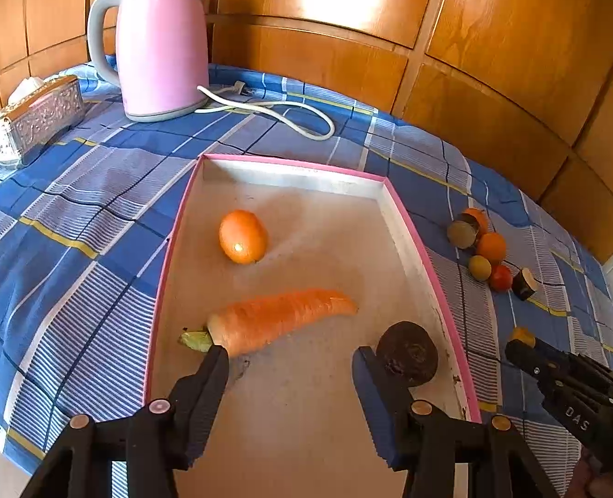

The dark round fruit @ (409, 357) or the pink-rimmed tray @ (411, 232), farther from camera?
pink-rimmed tray
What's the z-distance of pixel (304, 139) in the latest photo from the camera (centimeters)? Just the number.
36.6
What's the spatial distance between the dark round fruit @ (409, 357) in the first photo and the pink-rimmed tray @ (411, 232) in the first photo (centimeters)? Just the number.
11.6
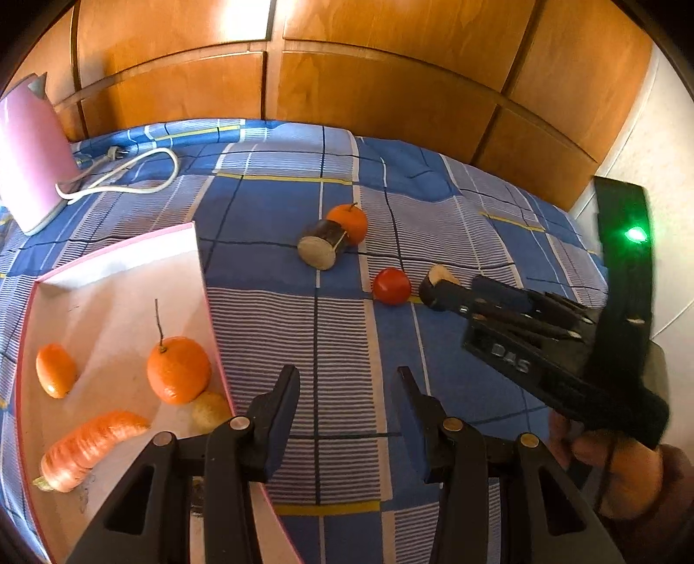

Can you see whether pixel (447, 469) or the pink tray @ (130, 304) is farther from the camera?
pink tray @ (130, 304)
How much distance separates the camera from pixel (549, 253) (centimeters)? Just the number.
32.4
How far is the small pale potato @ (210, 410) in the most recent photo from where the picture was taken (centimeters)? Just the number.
12.1
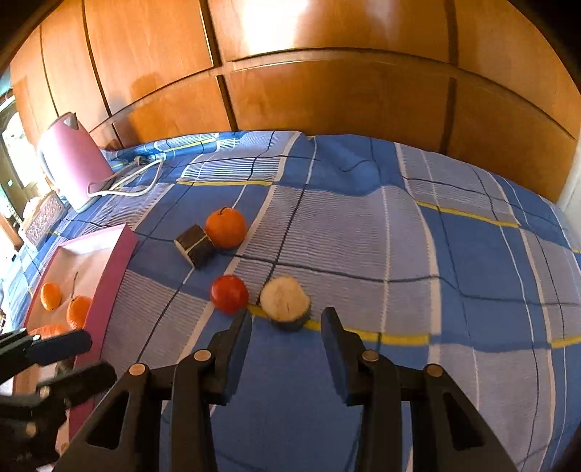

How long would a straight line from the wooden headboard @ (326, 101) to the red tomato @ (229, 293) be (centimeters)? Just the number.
33.0
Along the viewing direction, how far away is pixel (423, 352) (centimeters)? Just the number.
11.7
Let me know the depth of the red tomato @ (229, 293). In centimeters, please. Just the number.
15.6
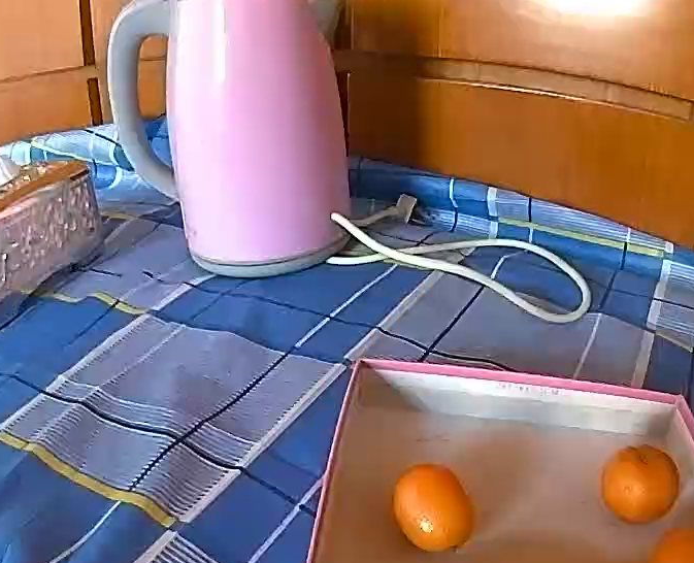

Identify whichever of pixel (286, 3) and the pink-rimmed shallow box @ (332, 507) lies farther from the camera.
pixel (286, 3)
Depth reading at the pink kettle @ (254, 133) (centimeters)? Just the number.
47.8
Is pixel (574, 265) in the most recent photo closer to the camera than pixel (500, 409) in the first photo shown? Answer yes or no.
no
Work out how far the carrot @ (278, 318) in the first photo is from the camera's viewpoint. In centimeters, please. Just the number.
15.3
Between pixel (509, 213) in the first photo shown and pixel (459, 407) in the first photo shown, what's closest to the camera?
pixel (459, 407) in the first photo shown
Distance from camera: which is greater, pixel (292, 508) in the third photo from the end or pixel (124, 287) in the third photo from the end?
pixel (124, 287) in the third photo from the end
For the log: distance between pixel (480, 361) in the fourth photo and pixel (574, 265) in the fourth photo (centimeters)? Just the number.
17.5
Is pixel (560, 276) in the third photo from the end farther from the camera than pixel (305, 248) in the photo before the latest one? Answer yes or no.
yes
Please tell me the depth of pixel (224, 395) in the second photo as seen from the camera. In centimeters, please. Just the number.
13.5
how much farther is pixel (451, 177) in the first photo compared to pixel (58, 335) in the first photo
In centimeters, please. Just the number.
26.4
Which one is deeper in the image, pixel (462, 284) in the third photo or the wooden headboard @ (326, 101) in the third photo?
wooden headboard @ (326, 101) in the third photo
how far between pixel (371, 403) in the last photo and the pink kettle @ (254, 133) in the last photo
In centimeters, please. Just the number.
24.1
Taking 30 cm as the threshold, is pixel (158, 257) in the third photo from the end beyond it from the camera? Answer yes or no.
no
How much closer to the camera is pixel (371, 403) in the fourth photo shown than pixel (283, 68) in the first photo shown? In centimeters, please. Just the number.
11.1
